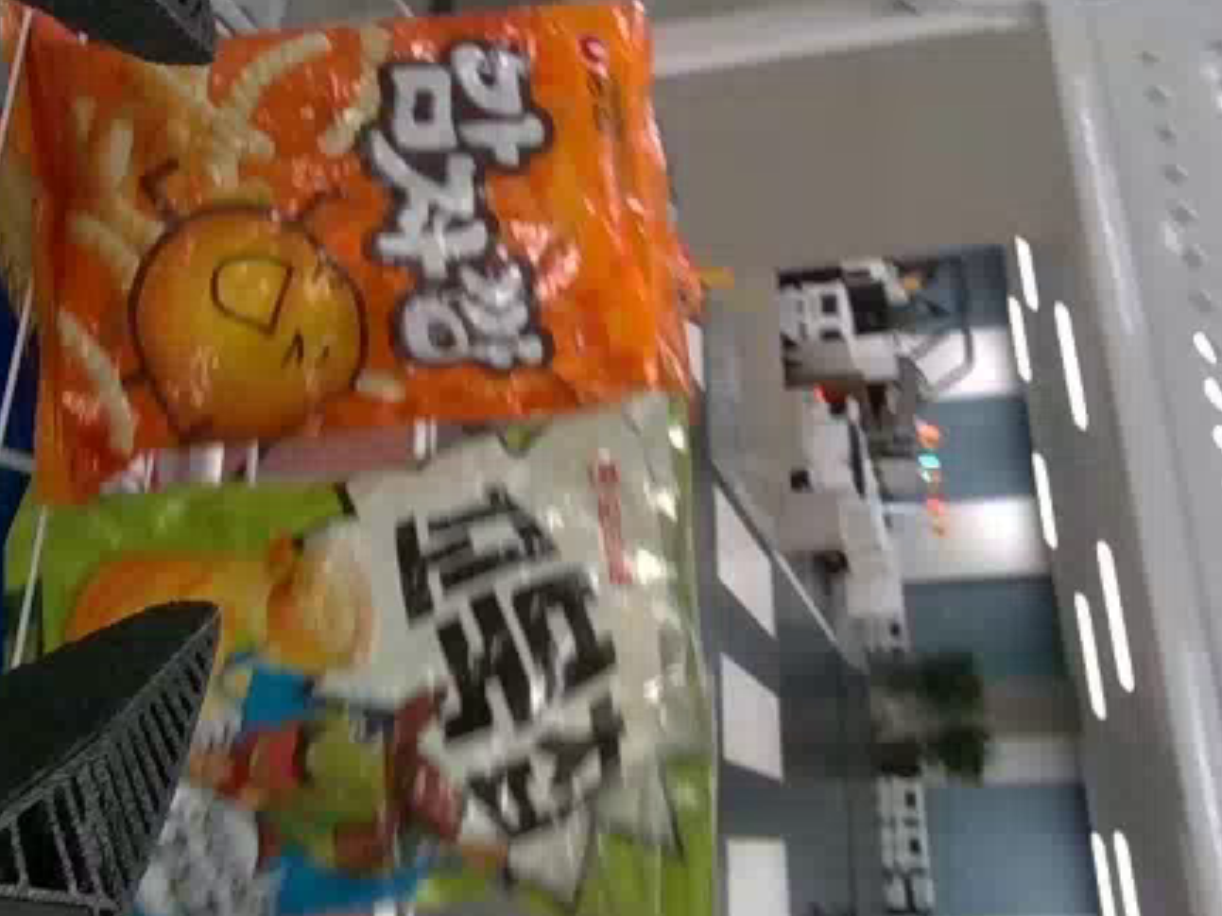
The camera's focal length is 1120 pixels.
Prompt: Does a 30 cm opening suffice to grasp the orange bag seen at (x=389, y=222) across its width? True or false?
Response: true

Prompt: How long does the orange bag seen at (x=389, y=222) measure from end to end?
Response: I'd guess 21.3 cm.

